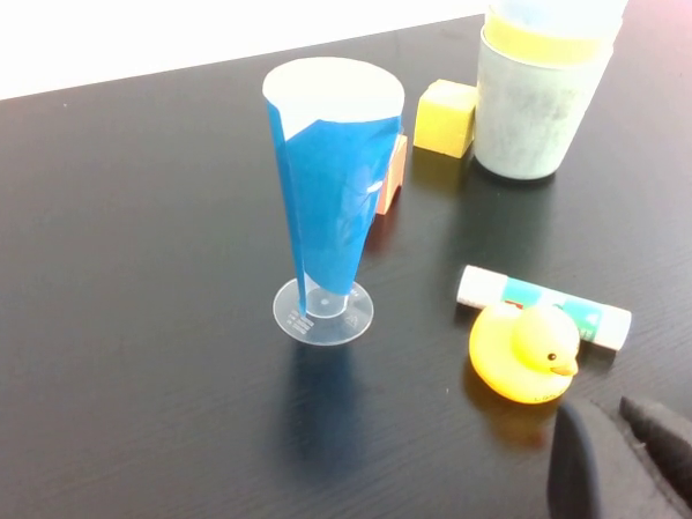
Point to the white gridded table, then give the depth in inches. Not in frame.
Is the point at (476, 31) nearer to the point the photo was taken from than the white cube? Not in view.
